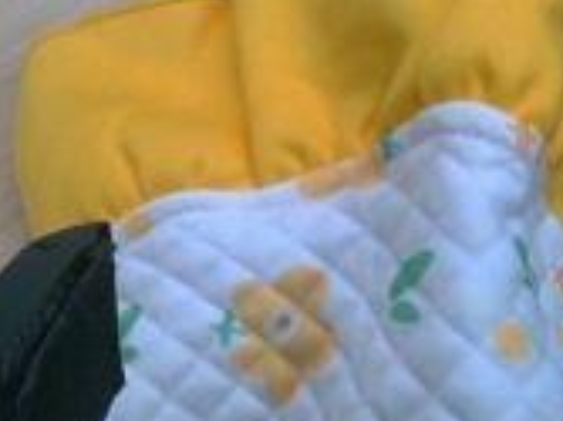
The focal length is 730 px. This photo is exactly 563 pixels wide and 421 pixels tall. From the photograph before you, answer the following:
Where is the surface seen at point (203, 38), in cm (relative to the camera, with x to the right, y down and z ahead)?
(-2.2, -4.8, 20.5)

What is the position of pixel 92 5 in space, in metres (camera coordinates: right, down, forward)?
(-0.065, -0.071, 0.253)

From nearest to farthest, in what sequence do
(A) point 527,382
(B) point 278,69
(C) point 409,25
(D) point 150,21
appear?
(A) point 527,382 → (C) point 409,25 → (B) point 278,69 → (D) point 150,21

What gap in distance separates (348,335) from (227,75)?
8.2 cm

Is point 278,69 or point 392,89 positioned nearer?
point 392,89

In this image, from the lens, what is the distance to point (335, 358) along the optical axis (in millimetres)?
152

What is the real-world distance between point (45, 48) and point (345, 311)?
4.59 inches

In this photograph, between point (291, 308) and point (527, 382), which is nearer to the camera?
point (527, 382)

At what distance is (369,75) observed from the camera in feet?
0.56

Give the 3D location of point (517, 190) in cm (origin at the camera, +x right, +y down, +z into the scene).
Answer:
(4.4, -0.4, 13.6)

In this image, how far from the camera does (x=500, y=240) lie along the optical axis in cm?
13.1

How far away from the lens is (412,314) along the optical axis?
0.13 meters

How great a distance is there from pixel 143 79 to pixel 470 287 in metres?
0.11

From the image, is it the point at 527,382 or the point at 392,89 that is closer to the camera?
the point at 527,382

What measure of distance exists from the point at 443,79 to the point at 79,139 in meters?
0.09

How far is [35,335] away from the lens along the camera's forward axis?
75 mm

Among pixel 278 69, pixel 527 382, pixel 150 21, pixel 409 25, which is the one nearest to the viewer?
pixel 527 382

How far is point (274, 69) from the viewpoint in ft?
0.60

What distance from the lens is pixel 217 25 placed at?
20.6 centimetres

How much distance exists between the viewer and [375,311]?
0.473 feet

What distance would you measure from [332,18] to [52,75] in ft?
0.26

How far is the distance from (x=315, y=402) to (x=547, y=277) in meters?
0.06

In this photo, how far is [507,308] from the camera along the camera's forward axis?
0.13m
